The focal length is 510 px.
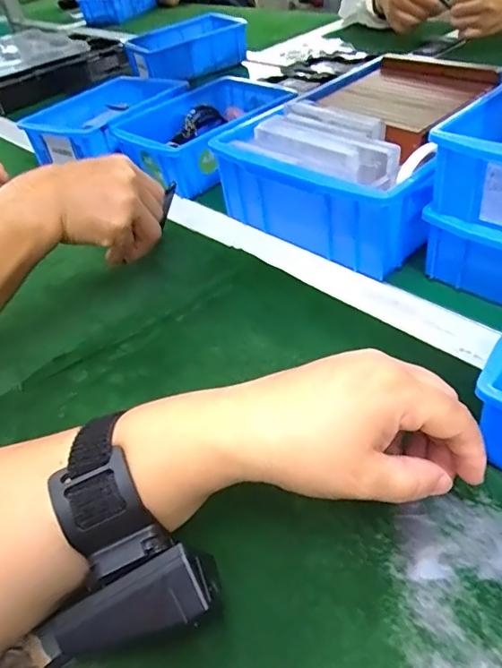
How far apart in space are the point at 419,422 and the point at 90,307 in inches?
12.17

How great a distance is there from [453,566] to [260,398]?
0.424 feet

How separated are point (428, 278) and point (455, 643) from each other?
0.268 m

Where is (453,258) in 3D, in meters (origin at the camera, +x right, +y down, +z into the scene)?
(0.157, -0.059, 0.392)

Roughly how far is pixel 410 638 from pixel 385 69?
1.922ft

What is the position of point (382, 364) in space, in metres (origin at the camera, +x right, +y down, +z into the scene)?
(0.059, 0.014, 0.226)

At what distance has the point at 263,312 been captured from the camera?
1.327ft

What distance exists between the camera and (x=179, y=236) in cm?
51.1

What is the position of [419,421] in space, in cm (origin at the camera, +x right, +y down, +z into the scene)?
(7.4, 3.8, 22.1)

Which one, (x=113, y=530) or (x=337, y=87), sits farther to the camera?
(x=337, y=87)

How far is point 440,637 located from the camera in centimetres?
22.8

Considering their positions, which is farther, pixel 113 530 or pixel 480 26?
pixel 480 26

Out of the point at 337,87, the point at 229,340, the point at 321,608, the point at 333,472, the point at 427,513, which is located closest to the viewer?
the point at 333,472

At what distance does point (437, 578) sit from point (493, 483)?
0.066 metres

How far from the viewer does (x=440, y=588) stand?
243 mm

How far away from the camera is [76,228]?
374mm

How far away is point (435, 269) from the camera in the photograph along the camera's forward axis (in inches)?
16.02

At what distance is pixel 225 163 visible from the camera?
47.8cm

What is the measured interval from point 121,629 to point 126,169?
30.3 cm

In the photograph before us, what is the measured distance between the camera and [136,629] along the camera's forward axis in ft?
0.689

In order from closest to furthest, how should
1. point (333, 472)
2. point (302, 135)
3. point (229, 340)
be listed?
point (333, 472), point (229, 340), point (302, 135)

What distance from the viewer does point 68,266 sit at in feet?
1.562

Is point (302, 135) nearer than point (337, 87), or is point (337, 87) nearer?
point (302, 135)
